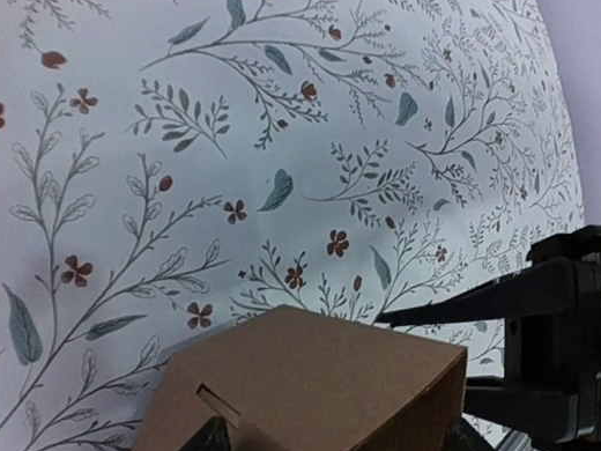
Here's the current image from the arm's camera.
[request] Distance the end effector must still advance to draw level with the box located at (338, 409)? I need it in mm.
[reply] Approximately 6 millimeters
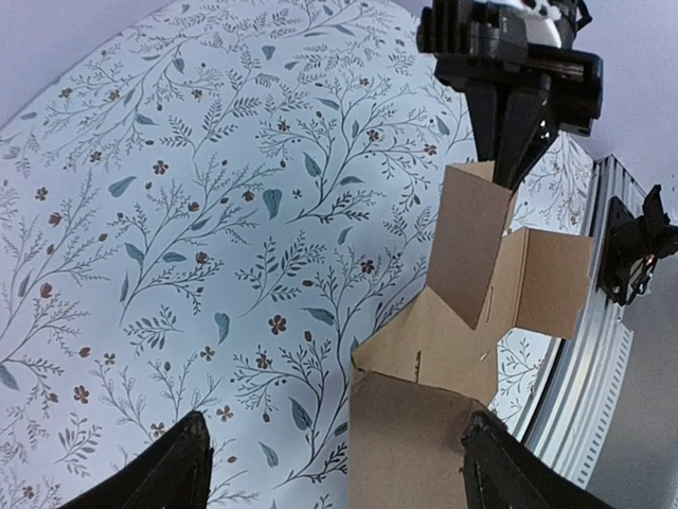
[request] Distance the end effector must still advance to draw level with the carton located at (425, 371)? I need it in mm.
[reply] Approximately 80 millimeters
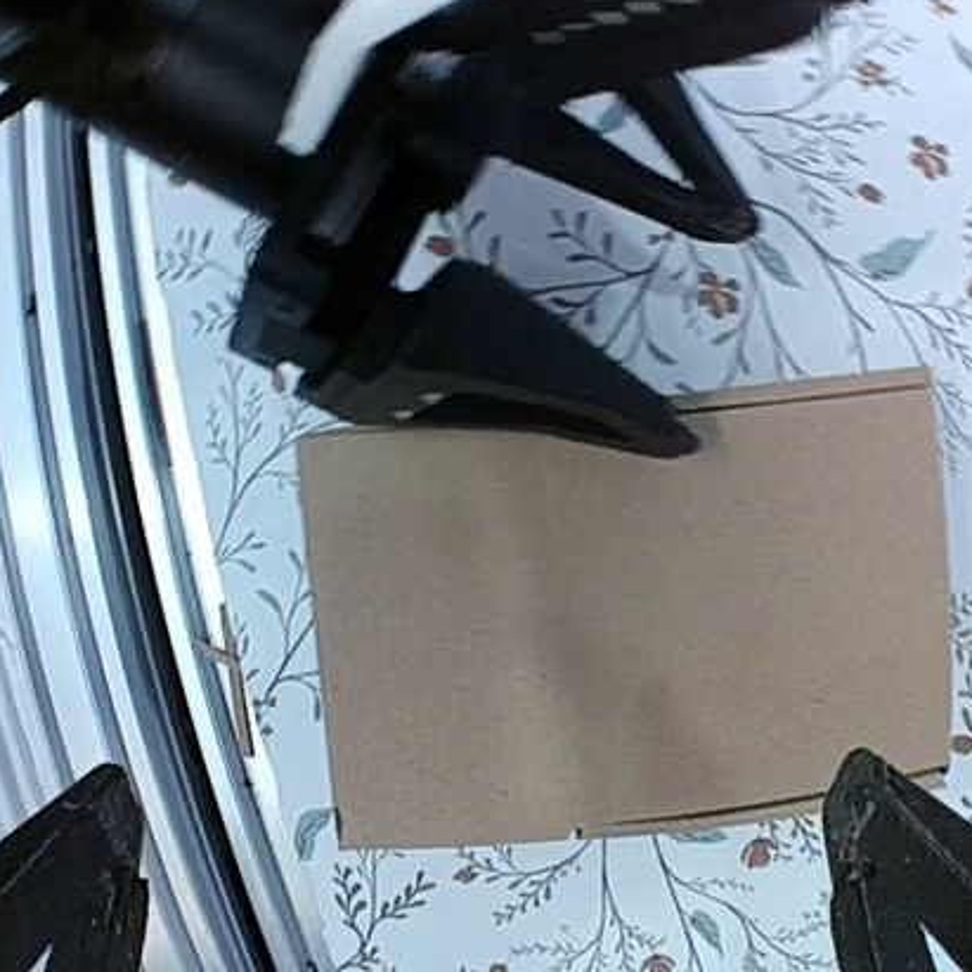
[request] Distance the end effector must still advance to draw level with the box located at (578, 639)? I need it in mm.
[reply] Approximately 82 millimeters
